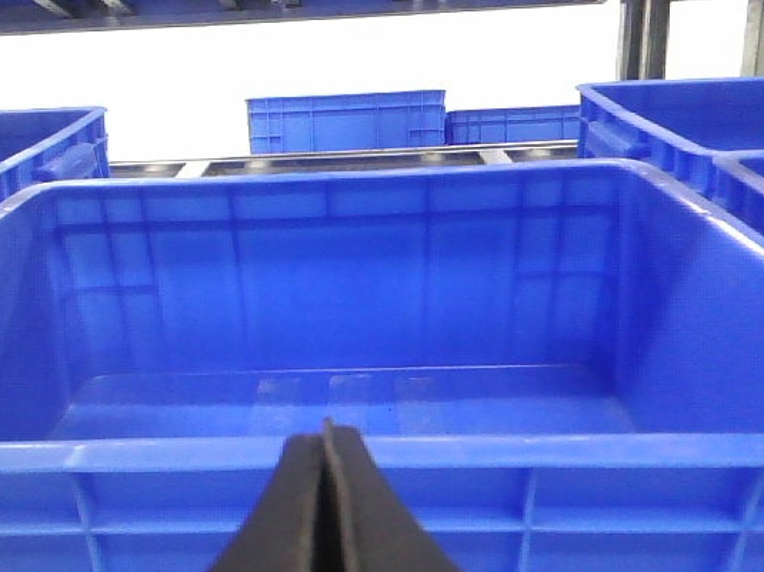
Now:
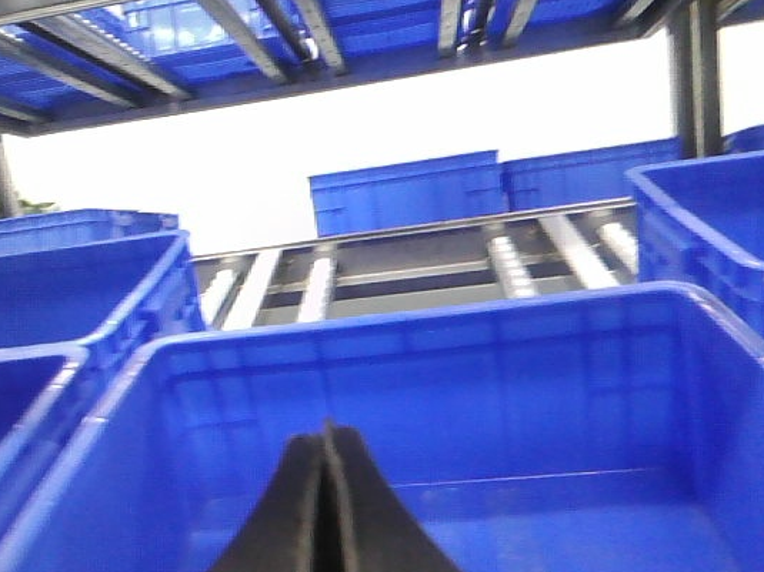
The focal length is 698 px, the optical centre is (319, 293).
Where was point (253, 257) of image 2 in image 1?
[179, 167]
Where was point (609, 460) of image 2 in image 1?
[529, 353]
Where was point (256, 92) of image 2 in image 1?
[202, 14]
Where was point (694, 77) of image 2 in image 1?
[643, 45]
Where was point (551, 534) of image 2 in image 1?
[463, 419]
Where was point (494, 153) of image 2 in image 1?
[441, 93]
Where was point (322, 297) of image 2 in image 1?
hidden
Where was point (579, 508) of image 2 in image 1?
[494, 398]
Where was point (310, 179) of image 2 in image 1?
[248, 101]
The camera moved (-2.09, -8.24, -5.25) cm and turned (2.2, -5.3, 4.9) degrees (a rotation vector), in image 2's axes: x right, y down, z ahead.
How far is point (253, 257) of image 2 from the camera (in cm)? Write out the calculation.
In image 1: (179, 167)
Lens distortion: small
Corrected for the turn = (179, 167) rotated by (-2.2, 5.3, -4.9) degrees = (237, 206)
Disparity in y = 206 - 257 = -51 px
Pixels from centre = 206 - 293 = -87 px
Depth = (focal length * move down - pixels from centre * move ahead) / disparity = (698 * (-8.24) - (-87) * (-5.25)) / (-51) = (-5751.52 - 456.75) / (-51) = -6208.27 / (-51) = 121.7 cm
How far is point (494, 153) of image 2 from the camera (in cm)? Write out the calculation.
In image 1: (441, 93)
Lens distortion: small
Corrected for the turn = (441, 93) rotated by (-2.2, 5.3, -4.9) degrees = (490, 106)
Disparity in y = 106 - 153 = -47 px
Pixels from centre = 106 - 293 = -187 px
Depth = (focal length * move down - pixels from centre * move ahead) / disparity = (698 * (-8.24) - (-187) * (-5.25)) / (-47) = (-5751.52 - 981.75) / (-47) = -6733.27 / (-47) = 143.3 cm
